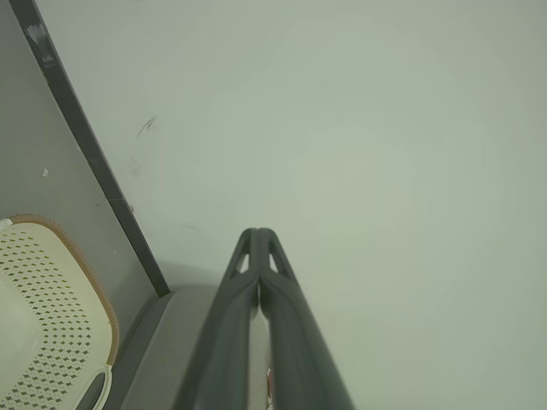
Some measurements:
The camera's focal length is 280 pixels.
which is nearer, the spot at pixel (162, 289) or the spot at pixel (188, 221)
The spot at pixel (188, 221).
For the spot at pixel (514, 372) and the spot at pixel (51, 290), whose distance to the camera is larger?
The spot at pixel (514, 372).
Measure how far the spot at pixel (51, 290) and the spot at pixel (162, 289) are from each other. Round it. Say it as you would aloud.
Forty-one centimetres.
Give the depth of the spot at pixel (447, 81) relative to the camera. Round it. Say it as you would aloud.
Forty-four centimetres.
